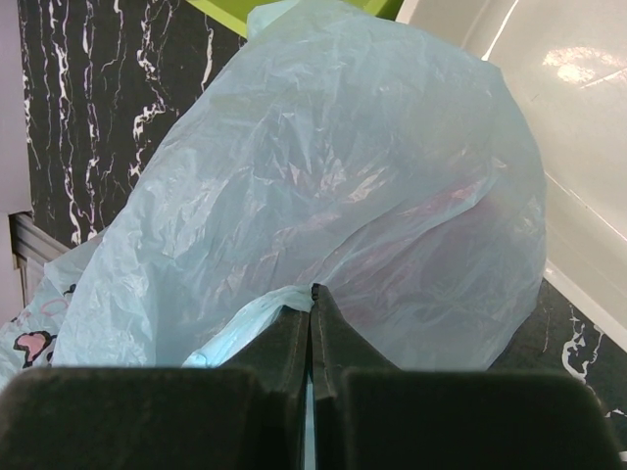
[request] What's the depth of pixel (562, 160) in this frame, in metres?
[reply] about 0.261 metres
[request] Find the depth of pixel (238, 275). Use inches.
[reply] about 5.8 inches
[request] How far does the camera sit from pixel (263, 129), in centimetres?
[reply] about 15.5 centimetres
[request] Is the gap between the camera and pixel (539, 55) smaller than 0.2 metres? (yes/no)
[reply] no
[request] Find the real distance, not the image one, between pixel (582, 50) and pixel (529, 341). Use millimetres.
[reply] about 190 millimetres
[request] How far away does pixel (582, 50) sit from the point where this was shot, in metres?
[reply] about 0.245 metres
